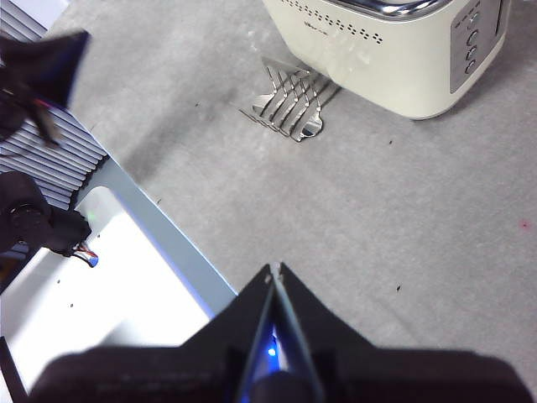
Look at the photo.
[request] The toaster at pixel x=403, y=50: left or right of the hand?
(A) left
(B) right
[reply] (B)
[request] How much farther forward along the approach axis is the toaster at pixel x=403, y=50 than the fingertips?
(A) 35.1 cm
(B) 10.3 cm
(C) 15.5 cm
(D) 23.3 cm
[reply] (D)
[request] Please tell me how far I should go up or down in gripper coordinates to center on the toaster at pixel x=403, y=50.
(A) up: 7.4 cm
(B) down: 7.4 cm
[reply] (A)
